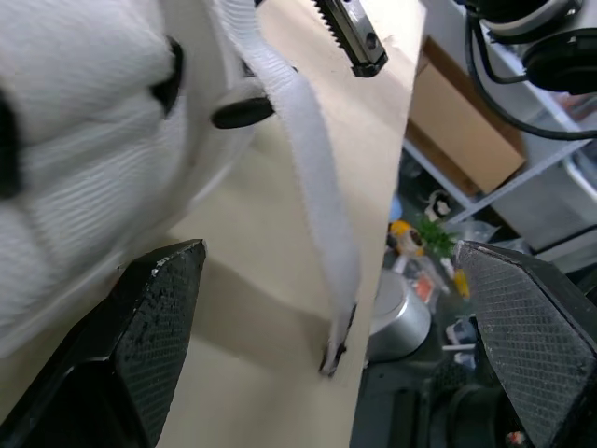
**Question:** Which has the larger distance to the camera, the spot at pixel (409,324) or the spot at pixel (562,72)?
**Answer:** the spot at pixel (409,324)

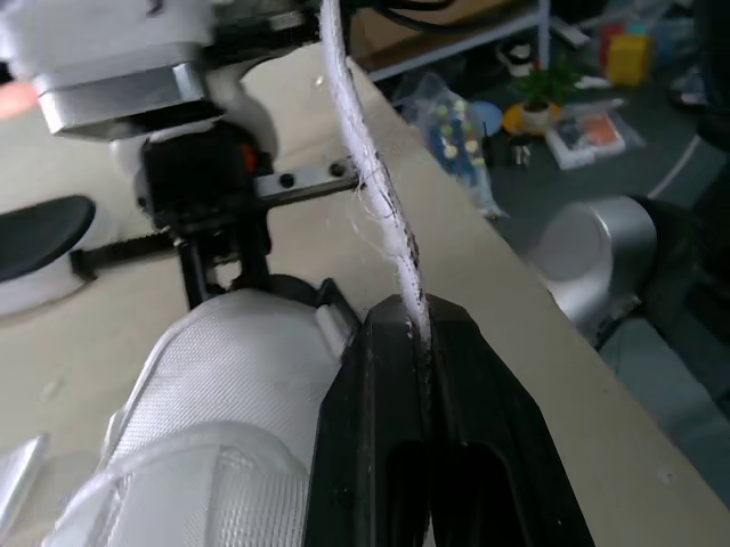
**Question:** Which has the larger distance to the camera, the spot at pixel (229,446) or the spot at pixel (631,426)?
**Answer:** the spot at pixel (631,426)

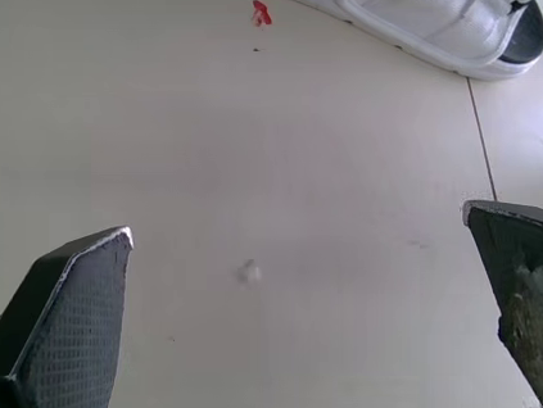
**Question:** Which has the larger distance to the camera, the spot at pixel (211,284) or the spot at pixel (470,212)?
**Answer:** the spot at pixel (211,284)

